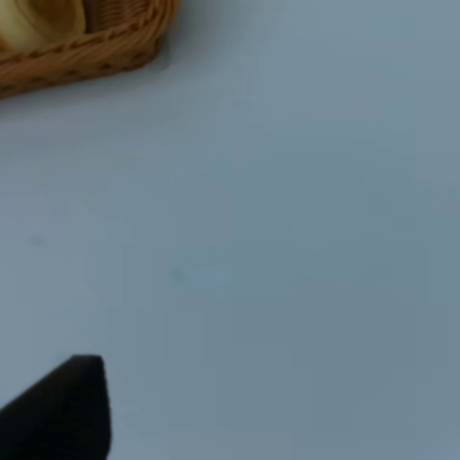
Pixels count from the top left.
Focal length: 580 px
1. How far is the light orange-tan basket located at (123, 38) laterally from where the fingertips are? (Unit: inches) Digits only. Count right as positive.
-4.0
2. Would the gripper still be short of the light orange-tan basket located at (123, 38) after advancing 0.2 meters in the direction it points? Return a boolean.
true
